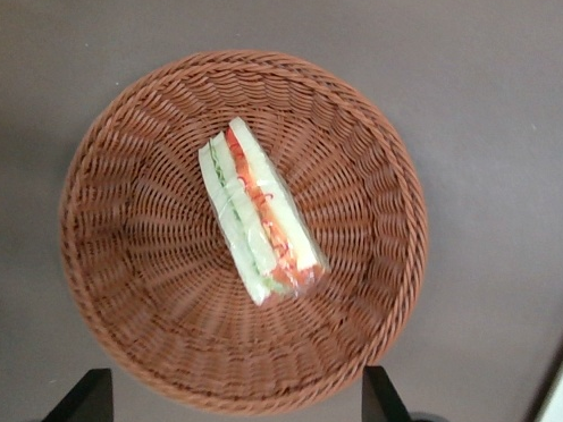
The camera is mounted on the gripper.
Prompt: I want to know how far the basket @ (139, 264) is from the camera. Give it in meters. Just the number.
Response: 0.405

Prompt: How far does the camera sit from the sandwich @ (258, 213) (meters)? Just the number.
Response: 0.295

Prompt: Compute the depth of point (246, 300) in camera coordinates. Give it in meters. Just the number.
Response: 0.398

Prompt: Distance of the sandwich @ (258, 213) relative to the basket @ (139, 264) (meters)? Just the number.
Response: 0.164

Prompt: Point (137, 398) and point (456, 30): which is further from the camera?
Response: point (137, 398)

